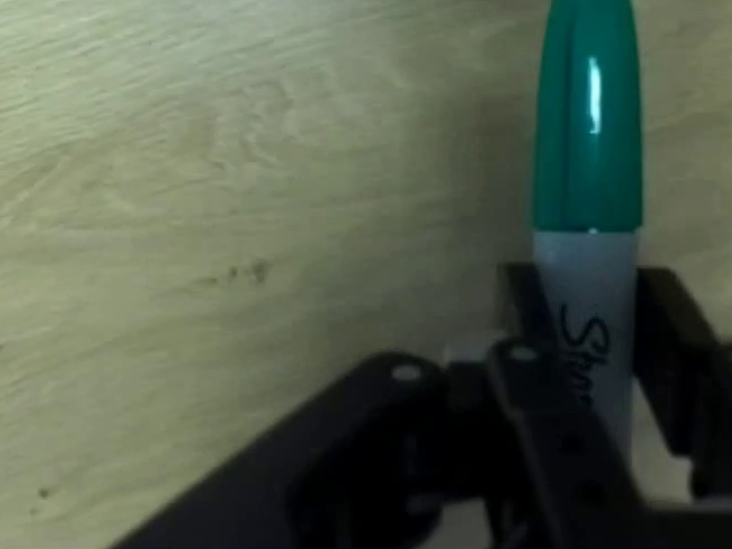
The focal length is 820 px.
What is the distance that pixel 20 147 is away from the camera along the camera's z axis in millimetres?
297

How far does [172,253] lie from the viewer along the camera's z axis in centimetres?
31.7

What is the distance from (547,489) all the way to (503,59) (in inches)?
9.44

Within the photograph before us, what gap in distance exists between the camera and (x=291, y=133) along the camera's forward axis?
0.30 m

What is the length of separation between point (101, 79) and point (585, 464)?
24.6 centimetres

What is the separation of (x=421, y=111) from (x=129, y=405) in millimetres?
167

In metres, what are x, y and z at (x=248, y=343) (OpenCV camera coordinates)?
(-0.047, 0.028, 0.336)

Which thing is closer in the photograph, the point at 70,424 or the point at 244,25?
the point at 244,25

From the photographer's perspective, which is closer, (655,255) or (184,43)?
(184,43)

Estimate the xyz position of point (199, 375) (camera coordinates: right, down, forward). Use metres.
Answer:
(-0.067, 0.040, 0.339)

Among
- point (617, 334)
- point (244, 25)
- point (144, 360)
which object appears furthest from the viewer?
point (144, 360)

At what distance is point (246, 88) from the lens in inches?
11.66

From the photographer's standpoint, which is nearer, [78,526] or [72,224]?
[72,224]

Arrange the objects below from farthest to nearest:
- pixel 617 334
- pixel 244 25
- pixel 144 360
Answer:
pixel 144 360 → pixel 244 25 → pixel 617 334

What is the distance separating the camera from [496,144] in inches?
12.41

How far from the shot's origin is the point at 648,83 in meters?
0.31

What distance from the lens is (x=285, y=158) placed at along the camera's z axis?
12.11 inches

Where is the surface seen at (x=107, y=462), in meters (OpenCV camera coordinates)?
(-0.106, 0.077, 0.350)

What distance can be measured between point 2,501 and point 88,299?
0.326 feet

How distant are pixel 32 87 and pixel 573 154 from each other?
20.9 centimetres

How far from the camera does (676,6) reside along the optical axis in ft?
0.99

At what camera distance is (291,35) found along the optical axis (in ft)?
0.95

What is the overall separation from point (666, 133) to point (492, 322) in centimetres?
10.5
